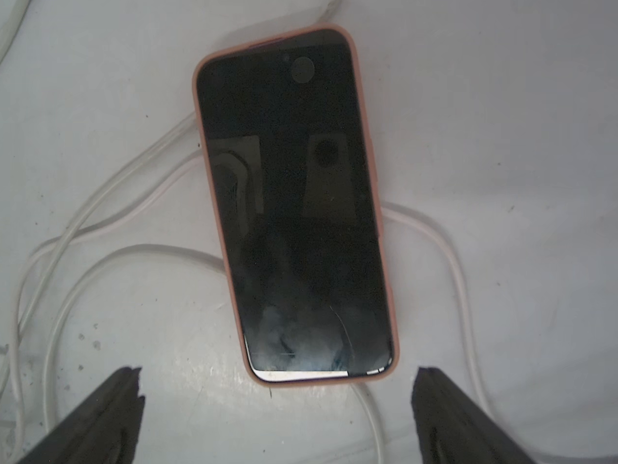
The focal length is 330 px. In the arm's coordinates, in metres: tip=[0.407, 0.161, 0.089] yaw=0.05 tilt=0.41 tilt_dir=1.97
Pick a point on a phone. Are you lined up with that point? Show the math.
Phone: pixel (277, 90)
Going straight down, the gripper lands at: (299, 304)
Error right in the picture ≈ -0.010 m
Error up in the picture ≈ 0.091 m
Picture right, in the arm's axes = (cos(yaw), sin(yaw)) = (cos(0.05), sin(0.05)) = (0.999, 0.050)
Picture up, in the arm's axes = (-sin(yaw), cos(yaw)) = (-0.050, 0.999)
Move = error right × picture right + error up × picture up = -0.010 × (0.999, 0.050) + 0.091 × (-0.050, 0.999) = (-0.015, 0.090) m
Target = tip + move = (0.407, 0.161) + (-0.015, 0.090) = (0.392, 0.251) m
Distance to move = √((-0.015)² + 0.090²) = 0.091 m
Lined up (within 0.02 m)? 0.091 ≥ 0.02, so no
